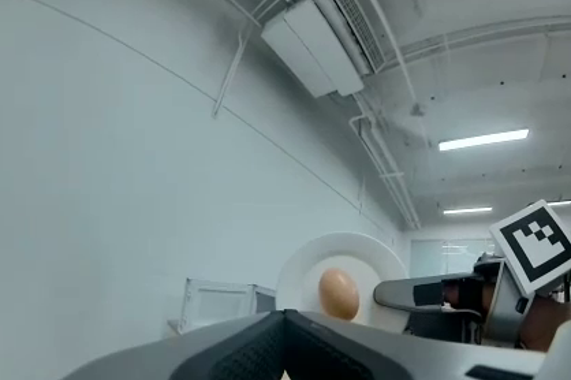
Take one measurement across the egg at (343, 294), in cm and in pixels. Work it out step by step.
Physical size ≈ 4.2 cm
Edges: (318, 294), (358, 294)
Size in the image = 358 - 318 = 40 px
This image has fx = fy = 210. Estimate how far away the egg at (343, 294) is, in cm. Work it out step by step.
Depth = focal length · physical size / size in the image = 210 · 4.2 / 40 = 22.1 cm
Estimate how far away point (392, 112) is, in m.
2.817
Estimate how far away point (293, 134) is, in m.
1.945
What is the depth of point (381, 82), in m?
2.337
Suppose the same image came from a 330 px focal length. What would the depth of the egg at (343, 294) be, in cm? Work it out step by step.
Depth = focal length · physical size / size in the image = 330 · 4.2 / 40 = 34.6 cm
